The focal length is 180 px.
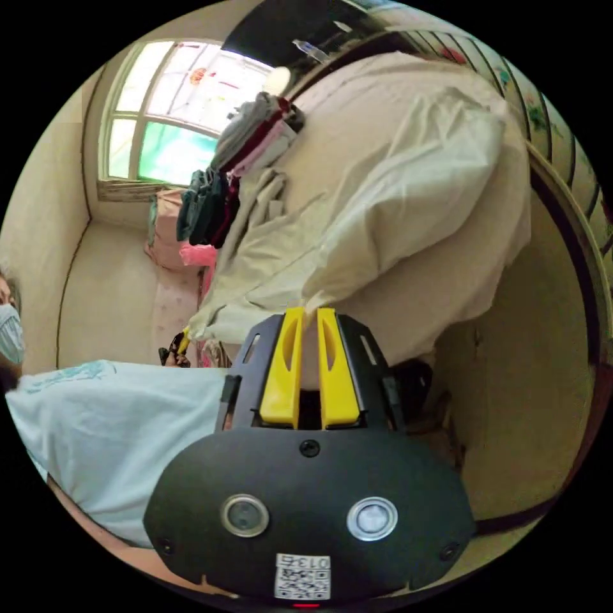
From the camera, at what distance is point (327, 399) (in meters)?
0.07

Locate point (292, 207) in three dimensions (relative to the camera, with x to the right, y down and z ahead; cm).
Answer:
(-3.4, -23.3, 35.8)

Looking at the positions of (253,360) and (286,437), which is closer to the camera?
(286,437)

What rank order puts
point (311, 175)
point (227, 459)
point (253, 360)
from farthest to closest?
point (311, 175) → point (253, 360) → point (227, 459)

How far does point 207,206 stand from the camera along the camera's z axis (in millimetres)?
623

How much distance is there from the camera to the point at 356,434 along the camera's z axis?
0.155ft

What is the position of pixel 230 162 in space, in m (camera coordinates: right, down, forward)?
(-0.309, -0.592, 0.523)

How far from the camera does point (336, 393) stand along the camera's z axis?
0.07 metres

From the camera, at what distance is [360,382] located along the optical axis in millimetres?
70

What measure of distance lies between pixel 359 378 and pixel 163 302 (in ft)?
9.88

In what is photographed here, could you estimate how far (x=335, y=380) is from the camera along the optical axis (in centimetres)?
7.2

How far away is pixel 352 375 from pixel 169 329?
9.607 ft

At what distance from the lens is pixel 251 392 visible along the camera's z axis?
0.07m

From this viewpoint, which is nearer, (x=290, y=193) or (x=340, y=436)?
(x=340, y=436)

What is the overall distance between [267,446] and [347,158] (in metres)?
0.38

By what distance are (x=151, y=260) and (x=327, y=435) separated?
3.24m

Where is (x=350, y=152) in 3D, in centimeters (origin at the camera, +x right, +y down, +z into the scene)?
(7.7, -28.4, 23.9)

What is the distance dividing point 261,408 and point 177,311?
116.78 inches

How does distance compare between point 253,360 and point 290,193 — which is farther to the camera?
point 290,193

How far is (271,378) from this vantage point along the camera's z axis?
0.236 feet

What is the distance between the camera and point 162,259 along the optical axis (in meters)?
2.05

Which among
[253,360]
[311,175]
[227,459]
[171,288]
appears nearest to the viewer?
[227,459]

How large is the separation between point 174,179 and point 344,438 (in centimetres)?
281.4
